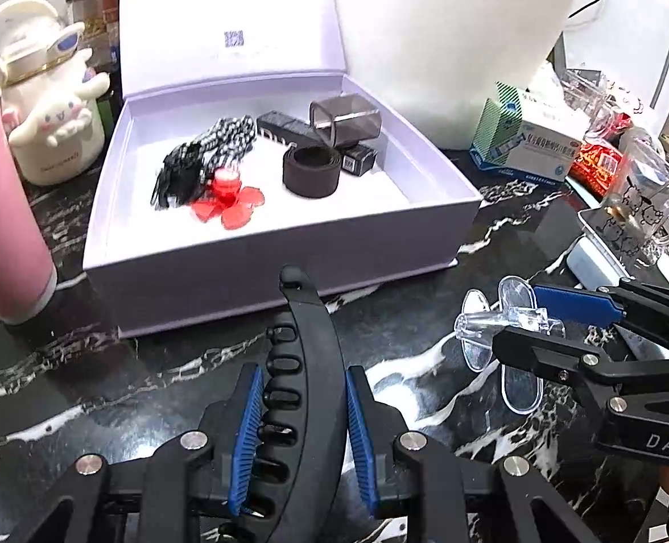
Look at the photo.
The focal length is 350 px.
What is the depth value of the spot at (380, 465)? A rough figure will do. Approximately 3 inches
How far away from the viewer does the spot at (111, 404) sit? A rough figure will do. Approximately 6 inches
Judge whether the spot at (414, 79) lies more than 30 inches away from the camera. No
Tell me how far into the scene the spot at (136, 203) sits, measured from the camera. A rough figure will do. Approximately 9 inches
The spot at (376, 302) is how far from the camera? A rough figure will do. Approximately 8 inches
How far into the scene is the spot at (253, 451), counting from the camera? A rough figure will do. Approximately 3 inches
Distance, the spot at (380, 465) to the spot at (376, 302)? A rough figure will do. Approximately 6 inches
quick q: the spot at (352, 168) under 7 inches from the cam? No
